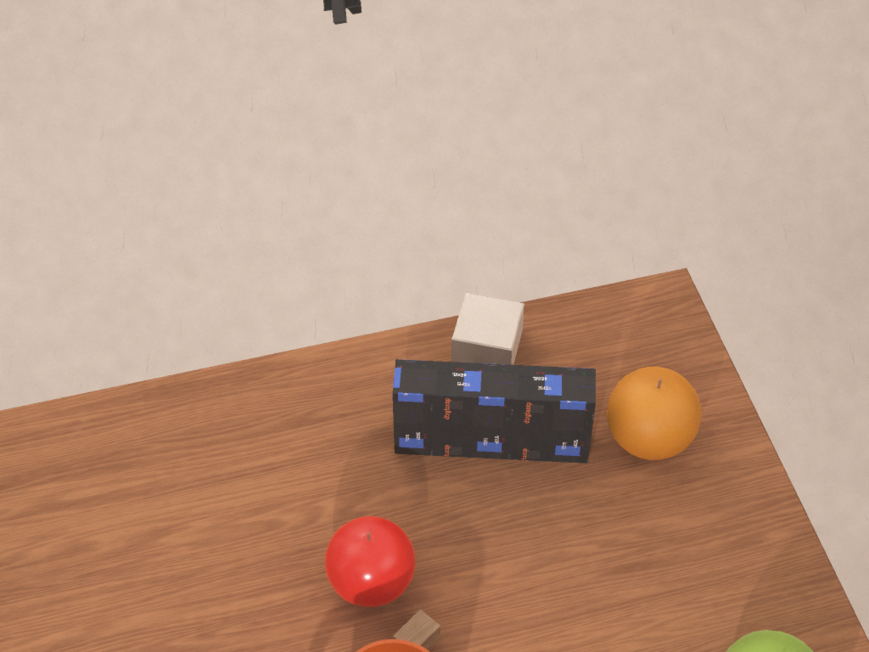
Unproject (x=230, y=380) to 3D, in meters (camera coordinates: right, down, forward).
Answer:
(-0.185, 0.050, 1.431)

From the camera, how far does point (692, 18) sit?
9.168ft

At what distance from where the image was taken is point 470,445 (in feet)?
4.472

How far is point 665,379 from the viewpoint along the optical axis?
1.340 metres

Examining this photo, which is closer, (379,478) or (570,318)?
(379,478)

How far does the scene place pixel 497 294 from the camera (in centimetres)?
239.2

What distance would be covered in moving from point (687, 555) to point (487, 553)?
16.7 centimetres

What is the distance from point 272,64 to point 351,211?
0.375 metres

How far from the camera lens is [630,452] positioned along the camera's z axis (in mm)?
1353

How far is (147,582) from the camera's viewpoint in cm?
130.0

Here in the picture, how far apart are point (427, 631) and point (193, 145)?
149.6cm

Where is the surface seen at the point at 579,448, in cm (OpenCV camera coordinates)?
(12.4, 10.5, 135.7)

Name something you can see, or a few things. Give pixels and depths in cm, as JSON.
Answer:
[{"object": "box", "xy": [493, 411], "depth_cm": 132.2}]

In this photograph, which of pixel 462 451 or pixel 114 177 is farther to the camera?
pixel 114 177

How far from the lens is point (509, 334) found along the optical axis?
1413mm

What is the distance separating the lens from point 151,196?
2.521 metres

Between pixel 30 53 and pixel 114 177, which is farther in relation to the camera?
pixel 30 53

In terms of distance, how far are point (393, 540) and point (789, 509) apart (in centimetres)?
34.8
